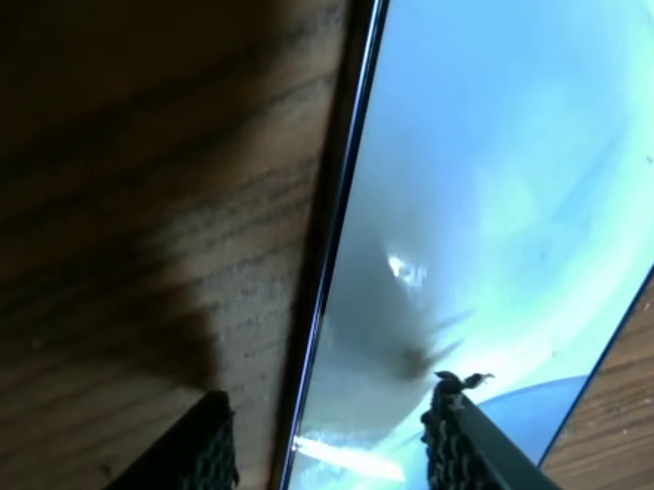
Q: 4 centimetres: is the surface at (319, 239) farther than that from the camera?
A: Yes
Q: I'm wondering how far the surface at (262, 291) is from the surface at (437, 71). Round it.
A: 5 centimetres
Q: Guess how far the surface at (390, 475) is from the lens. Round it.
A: 12 centimetres
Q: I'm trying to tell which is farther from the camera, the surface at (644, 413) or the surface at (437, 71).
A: The surface at (644, 413)
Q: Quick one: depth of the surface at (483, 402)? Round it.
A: 11 centimetres
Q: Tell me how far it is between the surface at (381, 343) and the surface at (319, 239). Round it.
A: 3 centimetres
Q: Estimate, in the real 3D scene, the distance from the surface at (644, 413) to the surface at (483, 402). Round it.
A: 8 centimetres
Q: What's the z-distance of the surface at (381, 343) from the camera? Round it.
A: 10 centimetres
